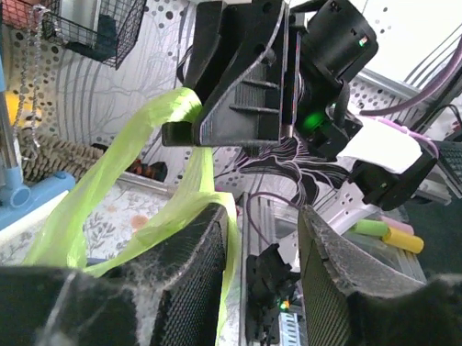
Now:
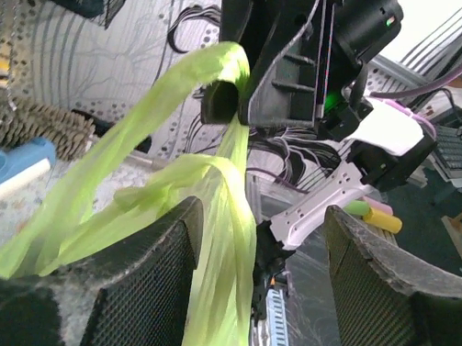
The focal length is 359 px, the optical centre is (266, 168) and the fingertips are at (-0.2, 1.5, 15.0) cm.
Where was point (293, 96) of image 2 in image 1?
[260, 118]
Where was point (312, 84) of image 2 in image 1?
[277, 106]
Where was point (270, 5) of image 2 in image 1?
[236, 36]
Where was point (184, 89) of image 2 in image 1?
[143, 130]
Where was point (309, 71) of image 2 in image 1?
[274, 94]
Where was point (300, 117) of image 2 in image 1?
[268, 138]
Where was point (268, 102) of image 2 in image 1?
[226, 125]
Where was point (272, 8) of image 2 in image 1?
[237, 39]
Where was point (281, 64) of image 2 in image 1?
[242, 90]
